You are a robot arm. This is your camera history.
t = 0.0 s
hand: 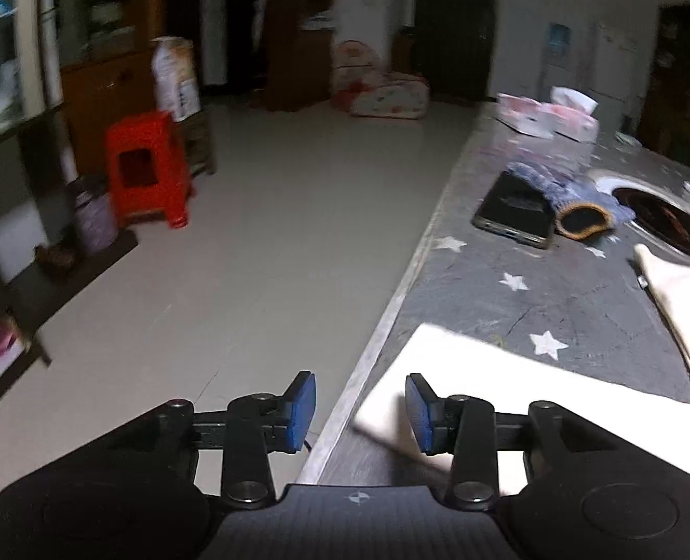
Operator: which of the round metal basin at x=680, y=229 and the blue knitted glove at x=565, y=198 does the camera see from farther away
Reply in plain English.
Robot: The round metal basin, I'd say.
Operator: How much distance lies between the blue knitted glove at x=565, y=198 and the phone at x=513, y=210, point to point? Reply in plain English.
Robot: Roughly 0.06 metres.
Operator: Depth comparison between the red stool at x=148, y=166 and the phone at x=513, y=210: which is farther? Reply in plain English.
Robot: I'd go with the red stool.
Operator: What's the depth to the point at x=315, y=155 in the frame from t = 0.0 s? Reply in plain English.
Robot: Estimated at 2.45 metres.
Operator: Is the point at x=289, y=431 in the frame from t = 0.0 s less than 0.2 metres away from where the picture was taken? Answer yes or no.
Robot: Yes
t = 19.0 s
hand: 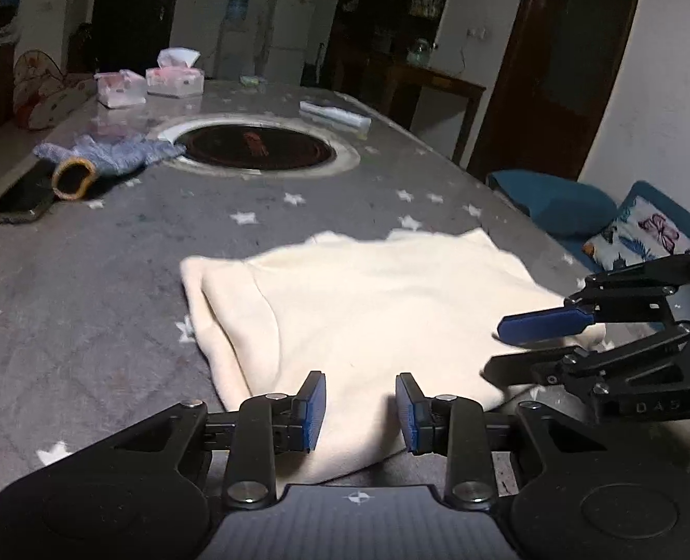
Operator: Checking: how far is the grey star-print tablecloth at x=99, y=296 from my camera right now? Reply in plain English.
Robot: The camera is 0.22 metres from the grey star-print tablecloth at x=99, y=296.
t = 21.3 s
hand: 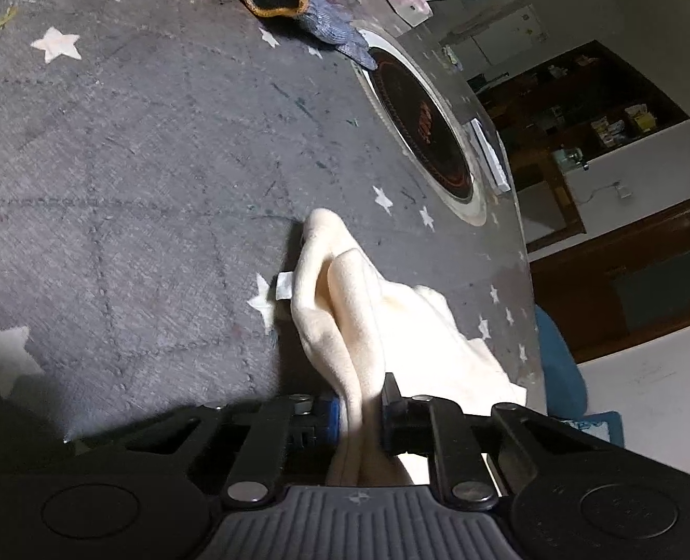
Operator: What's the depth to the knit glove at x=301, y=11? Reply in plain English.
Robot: Roughly 0.22 metres.
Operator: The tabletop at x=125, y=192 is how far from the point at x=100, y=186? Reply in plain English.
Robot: Around 0.01 metres, point to point.
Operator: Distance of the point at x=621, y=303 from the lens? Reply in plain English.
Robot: I'd estimate 1.93 metres.
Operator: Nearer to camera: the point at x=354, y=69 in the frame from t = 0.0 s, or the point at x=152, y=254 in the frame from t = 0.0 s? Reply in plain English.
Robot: That's the point at x=152, y=254 in the frame from t = 0.0 s.
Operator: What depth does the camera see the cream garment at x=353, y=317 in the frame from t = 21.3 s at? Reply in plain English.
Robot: The depth is 0.15 metres.
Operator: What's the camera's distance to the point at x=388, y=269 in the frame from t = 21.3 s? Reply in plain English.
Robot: It's about 0.25 metres away.
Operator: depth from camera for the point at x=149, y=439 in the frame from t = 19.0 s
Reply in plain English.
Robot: The camera is 0.07 metres from the point at x=149, y=439 in the frame from t = 19.0 s.
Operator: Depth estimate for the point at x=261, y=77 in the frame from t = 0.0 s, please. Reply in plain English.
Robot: Depth: 3.52 metres.
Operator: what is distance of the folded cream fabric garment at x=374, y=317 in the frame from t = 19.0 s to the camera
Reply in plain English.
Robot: Somewhere near 0.22 metres.
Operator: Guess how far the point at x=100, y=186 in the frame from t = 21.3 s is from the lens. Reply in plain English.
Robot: Around 0.12 metres.
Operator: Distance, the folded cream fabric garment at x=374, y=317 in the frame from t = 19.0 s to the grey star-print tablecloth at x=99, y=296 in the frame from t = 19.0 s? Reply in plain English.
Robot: It comes to 0.18 metres.
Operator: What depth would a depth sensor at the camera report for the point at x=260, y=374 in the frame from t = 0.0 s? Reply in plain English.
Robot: About 1.04 metres from the camera.
